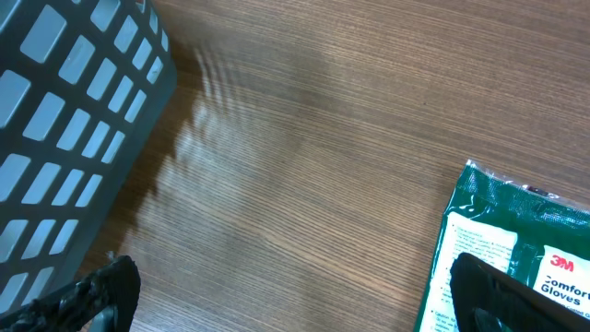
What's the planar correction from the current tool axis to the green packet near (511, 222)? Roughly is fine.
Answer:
Shift 17 cm to the right and 7 cm down.
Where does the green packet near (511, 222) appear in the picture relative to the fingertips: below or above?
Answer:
In the picture, the green packet near (511, 222) is above the fingertips.
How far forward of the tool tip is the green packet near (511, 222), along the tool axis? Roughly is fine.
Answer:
Estimated 12 cm.
